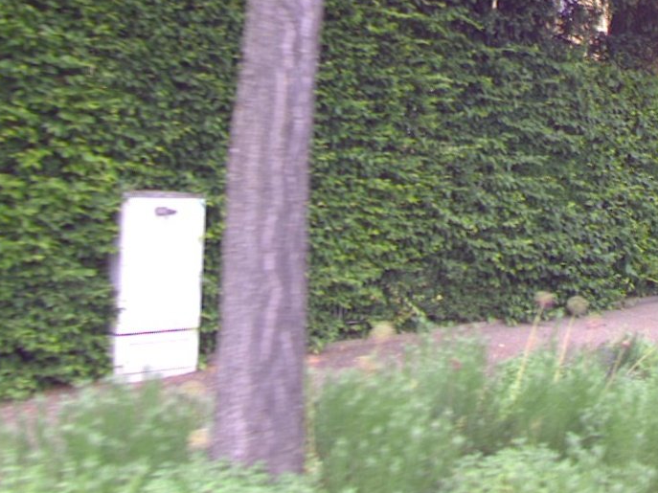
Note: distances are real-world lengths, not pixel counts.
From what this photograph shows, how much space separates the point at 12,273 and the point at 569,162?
505 cm

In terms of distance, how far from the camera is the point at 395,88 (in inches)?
279

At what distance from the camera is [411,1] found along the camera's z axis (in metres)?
7.07

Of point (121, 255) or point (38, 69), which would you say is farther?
point (121, 255)

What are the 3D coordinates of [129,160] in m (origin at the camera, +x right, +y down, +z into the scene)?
(-1.23, -0.52, 5.91)

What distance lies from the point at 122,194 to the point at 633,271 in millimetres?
5616

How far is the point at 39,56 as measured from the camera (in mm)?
5380

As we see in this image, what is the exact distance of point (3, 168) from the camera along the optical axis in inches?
214

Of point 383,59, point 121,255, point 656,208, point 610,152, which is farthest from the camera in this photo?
point 656,208

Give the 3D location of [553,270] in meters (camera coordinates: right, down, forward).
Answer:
(2.03, 0.20, 8.54)

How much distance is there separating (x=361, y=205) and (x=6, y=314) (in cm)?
271

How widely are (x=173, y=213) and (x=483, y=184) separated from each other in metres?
2.99

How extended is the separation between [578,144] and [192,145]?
12.3 ft

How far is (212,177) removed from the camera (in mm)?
6336

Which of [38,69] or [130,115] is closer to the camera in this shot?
[38,69]

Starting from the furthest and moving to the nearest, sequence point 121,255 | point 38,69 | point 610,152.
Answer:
point 610,152 > point 121,255 > point 38,69

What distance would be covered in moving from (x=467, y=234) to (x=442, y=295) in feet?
1.76

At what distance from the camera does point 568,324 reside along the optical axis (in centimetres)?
814

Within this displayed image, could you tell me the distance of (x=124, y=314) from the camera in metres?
5.89

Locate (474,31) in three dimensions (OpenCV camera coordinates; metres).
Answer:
(1.22, -1.73, 7.79)

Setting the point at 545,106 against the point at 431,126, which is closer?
the point at 431,126

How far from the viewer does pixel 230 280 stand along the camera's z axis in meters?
6.55

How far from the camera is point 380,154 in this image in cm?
698
